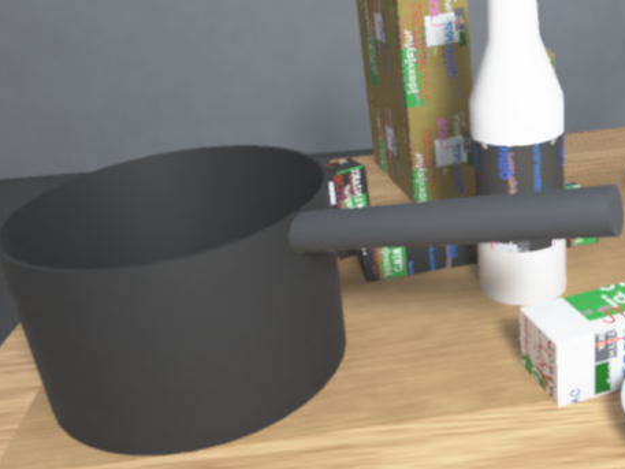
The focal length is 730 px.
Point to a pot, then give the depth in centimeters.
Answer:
(224, 305), 38.1 centimeters

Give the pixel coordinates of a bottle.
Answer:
[517, 129]

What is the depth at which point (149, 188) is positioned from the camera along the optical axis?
0.55m

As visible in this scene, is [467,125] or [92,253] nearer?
[92,253]

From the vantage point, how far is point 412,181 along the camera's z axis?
0.68 m

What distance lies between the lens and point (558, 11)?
8.706ft

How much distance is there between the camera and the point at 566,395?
1.296 ft

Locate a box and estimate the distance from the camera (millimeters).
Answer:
(417, 69), 632 millimeters

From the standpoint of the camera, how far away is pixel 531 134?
448mm

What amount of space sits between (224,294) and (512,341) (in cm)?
19.3

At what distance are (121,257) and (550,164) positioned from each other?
31.2cm

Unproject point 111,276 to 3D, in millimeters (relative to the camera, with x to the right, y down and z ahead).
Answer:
(-98, 20, 364)

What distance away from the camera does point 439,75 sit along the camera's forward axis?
2.094 ft

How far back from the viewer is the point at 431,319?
19.63 inches

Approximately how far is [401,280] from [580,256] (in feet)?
0.45

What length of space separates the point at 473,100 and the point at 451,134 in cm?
19.9

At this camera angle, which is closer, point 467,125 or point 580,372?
point 580,372

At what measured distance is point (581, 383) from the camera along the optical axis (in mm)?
394

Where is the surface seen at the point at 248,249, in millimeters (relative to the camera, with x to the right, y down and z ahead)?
(-33, 8, 377)
